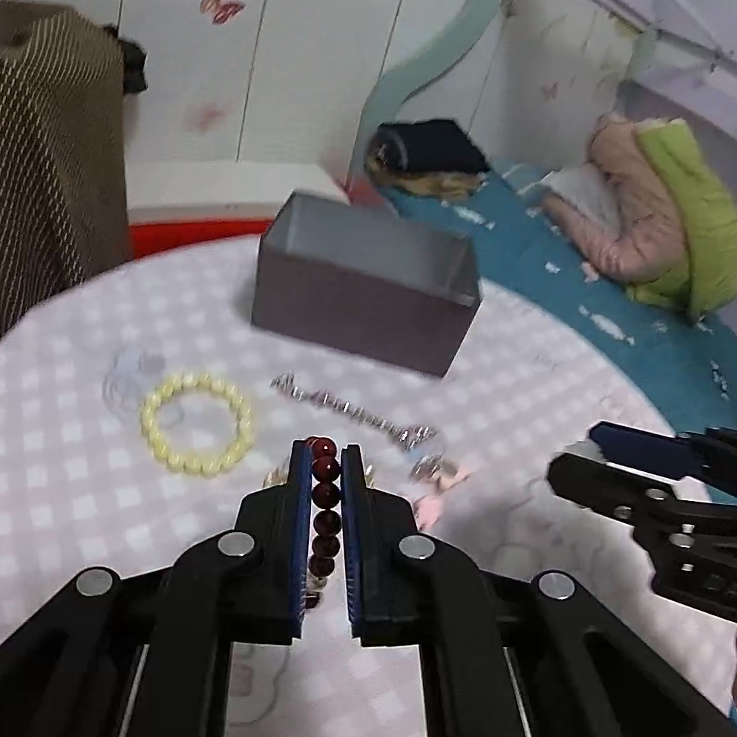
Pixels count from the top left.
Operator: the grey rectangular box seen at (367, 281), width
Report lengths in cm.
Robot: Approx. 13.8 cm.
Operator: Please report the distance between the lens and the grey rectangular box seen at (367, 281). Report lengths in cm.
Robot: Approx. 27.2 cm.
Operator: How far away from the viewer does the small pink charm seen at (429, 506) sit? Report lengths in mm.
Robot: Approx. 232 mm.
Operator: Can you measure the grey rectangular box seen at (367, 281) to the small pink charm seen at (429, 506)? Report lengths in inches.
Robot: Approx. 5.3 in.
